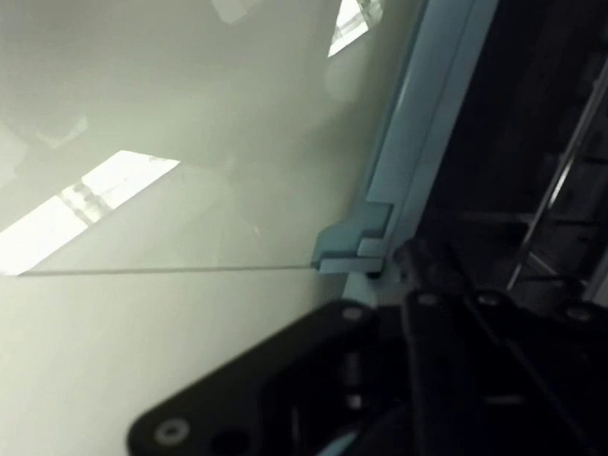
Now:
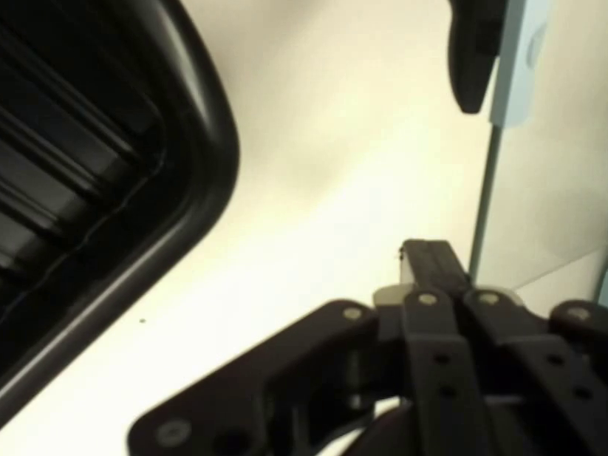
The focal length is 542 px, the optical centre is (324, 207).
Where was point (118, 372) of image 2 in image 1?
out of view
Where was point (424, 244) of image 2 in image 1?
moved
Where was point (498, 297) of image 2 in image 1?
on the gripper
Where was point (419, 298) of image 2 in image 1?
on the gripper
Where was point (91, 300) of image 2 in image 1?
out of view
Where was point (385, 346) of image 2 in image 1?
on the gripper
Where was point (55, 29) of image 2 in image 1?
out of view
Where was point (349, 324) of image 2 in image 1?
on the gripper
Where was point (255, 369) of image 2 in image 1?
on the gripper
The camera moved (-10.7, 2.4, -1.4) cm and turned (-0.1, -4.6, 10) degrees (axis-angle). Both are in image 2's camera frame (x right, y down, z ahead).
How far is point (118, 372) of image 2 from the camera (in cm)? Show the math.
In image 1: out of view, so can't triangulate
Depth: about 20.4 cm
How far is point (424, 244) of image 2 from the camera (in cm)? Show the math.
In image 1: it moved, so can't triangulate
Depth: about 16.2 cm
